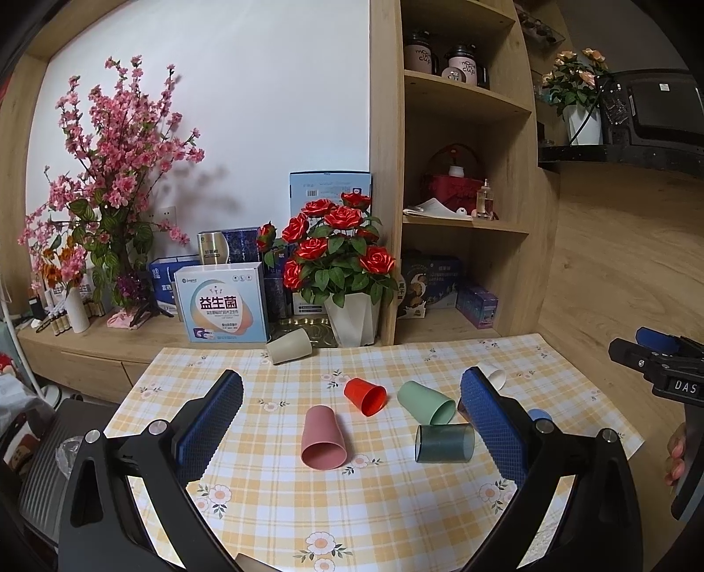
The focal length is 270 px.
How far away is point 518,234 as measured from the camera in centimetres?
71.8

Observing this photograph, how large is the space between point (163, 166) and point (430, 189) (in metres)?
0.929

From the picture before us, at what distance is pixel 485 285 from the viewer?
3.053 ft

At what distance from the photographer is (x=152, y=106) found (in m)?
0.664

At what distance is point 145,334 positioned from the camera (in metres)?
0.787

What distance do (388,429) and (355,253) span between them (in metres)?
0.396

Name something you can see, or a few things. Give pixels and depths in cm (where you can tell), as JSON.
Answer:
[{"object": "white cup", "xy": [494, 375]}, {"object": "red cup", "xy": [366, 395], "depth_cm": 52.4}, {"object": "pink cup", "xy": [322, 438], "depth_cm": 36.4}, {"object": "beige cup", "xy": [289, 346], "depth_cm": 65.2}, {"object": "green cup", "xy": [426, 401], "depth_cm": 45.4}, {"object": "dark teal cup", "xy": [445, 443], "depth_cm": 36.1}]

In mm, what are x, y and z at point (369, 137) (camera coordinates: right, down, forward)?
(70, -565, 869)

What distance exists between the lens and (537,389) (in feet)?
1.734

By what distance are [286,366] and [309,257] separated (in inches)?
11.04

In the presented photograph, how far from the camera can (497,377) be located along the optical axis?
0.548 metres

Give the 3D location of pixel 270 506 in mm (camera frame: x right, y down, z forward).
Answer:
(-118, 320, 298)

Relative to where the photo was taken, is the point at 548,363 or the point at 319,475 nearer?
the point at 319,475

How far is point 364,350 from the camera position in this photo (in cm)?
72.6

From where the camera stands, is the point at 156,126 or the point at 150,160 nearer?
the point at 150,160

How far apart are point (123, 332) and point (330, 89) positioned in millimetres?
1214

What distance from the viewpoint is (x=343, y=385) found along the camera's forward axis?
0.591 metres

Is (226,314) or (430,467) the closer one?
(430,467)
